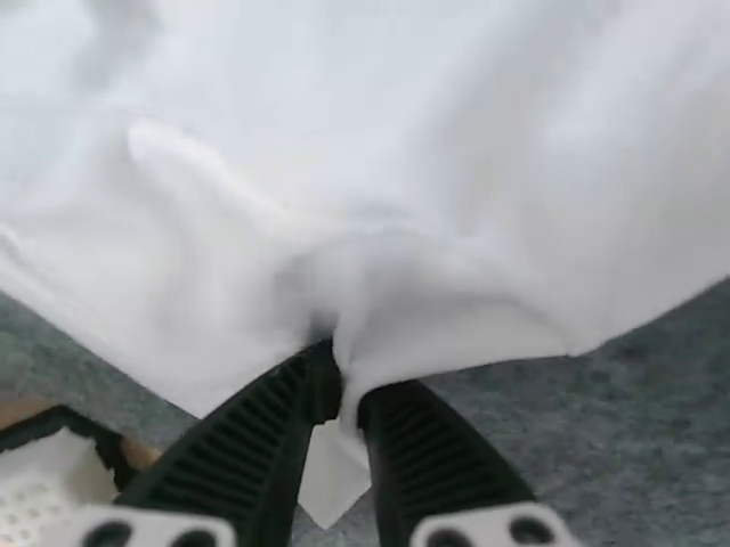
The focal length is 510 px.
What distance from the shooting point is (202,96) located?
0.318ft

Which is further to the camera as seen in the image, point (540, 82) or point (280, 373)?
point (280, 373)

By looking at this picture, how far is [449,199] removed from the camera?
9.8 centimetres

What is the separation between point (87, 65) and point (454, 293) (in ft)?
0.271

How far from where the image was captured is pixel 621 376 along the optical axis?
0.111 meters

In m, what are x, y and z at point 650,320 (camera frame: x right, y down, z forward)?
(0.053, 0.009, 0.100)

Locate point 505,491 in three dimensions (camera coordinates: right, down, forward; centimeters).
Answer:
(2.1, 3.5, 8.3)

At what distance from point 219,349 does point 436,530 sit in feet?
0.234

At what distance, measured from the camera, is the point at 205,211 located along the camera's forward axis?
0.108 m

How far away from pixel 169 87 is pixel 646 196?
0.089 m

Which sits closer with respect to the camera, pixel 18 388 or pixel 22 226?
pixel 22 226

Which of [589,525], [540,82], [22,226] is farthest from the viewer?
[589,525]

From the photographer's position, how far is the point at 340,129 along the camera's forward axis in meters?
0.095

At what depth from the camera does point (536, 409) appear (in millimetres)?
120

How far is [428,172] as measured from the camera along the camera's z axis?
9.6 centimetres

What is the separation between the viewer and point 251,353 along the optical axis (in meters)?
0.125

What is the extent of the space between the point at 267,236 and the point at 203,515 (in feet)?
0.176

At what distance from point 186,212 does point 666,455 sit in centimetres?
12.3

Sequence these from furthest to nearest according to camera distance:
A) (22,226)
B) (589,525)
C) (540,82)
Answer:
(589,525) > (22,226) > (540,82)

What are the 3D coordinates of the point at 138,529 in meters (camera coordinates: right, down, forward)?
(-0.032, 0.035, 0.070)

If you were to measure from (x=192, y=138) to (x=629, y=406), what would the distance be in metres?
0.109

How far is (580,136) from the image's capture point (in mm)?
88

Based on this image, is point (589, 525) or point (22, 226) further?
point (589, 525)
